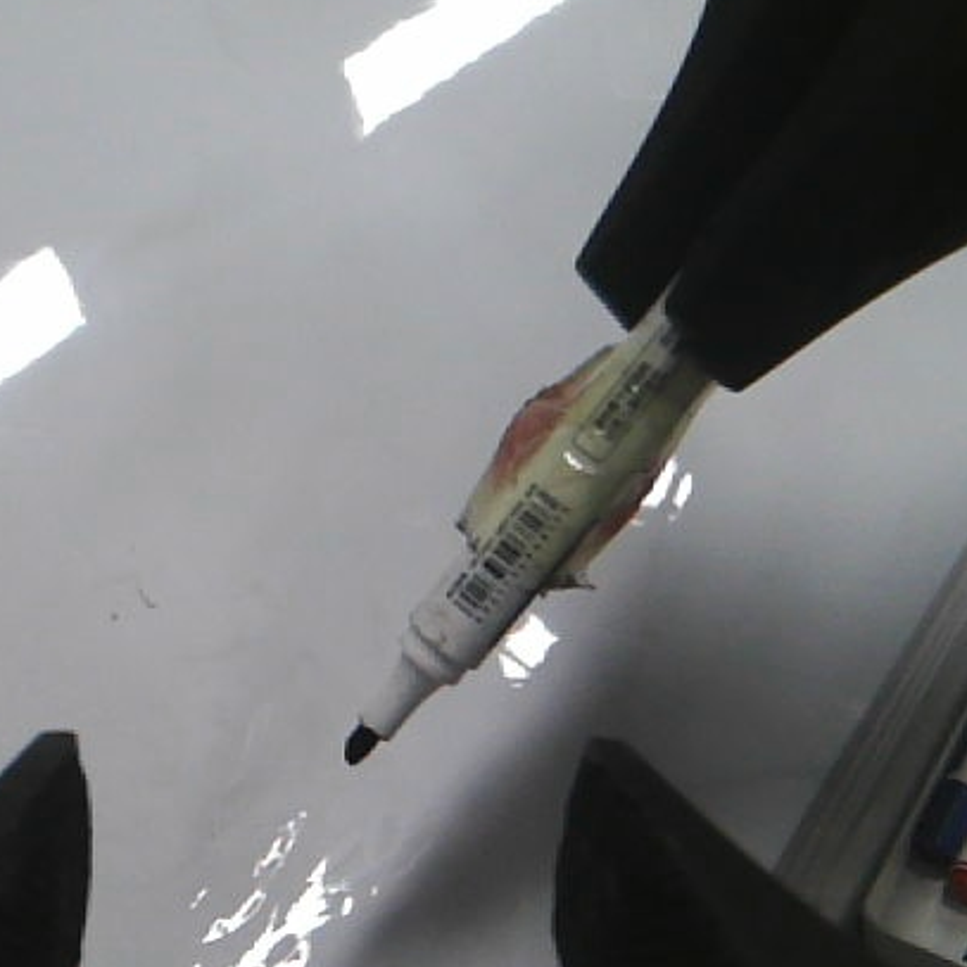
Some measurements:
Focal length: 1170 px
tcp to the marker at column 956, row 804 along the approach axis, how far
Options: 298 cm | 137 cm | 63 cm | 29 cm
29 cm
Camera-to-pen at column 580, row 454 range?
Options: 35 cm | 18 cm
18 cm
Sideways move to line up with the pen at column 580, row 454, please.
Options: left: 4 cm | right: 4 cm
right: 4 cm
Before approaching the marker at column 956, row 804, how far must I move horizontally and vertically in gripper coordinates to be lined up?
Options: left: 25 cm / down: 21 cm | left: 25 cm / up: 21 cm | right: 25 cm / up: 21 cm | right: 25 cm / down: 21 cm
right: 25 cm / down: 21 cm
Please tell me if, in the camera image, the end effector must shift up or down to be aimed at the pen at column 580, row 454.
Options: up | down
up
